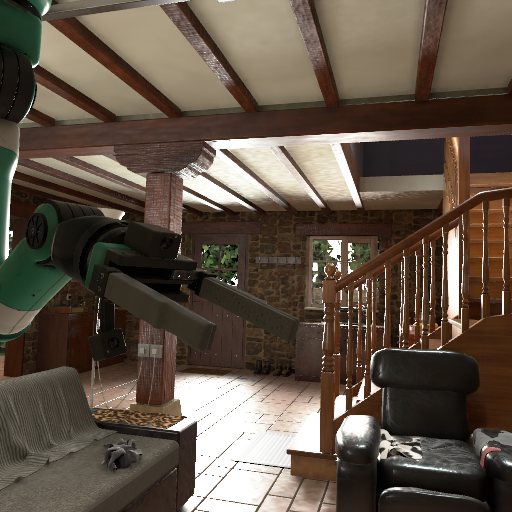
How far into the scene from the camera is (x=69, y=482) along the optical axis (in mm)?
1983

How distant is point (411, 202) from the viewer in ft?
20.913

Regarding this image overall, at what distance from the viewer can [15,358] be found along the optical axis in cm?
626.4

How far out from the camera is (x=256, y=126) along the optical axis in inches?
122.86

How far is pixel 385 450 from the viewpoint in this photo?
231.9 cm

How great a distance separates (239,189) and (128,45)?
349.2 centimetres

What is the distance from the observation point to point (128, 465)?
2144 mm

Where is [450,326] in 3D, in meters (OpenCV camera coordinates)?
(1.585, 0.574, 3.968)

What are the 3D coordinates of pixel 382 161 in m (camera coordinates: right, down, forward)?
(1.830, -1.367, 7.044)

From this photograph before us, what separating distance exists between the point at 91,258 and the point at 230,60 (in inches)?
94.42

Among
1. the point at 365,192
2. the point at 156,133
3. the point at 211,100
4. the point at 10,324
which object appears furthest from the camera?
the point at 365,192

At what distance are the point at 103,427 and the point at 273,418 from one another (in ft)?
7.415

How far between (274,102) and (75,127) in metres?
1.464

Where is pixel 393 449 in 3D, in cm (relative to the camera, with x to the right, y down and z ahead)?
(65.8, 92.6, 233.2)

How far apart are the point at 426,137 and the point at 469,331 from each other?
1229 mm

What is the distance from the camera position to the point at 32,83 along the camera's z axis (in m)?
0.639

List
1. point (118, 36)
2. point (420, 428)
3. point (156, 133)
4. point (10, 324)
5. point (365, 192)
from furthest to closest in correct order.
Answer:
1. point (365, 192)
2. point (156, 133)
3. point (420, 428)
4. point (118, 36)
5. point (10, 324)

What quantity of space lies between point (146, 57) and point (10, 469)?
2064 millimetres

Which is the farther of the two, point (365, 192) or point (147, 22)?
point (365, 192)

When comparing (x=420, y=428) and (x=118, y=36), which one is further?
(x=420, y=428)

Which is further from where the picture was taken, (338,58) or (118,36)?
(338,58)

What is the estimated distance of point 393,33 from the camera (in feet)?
7.341

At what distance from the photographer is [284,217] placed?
7.374m
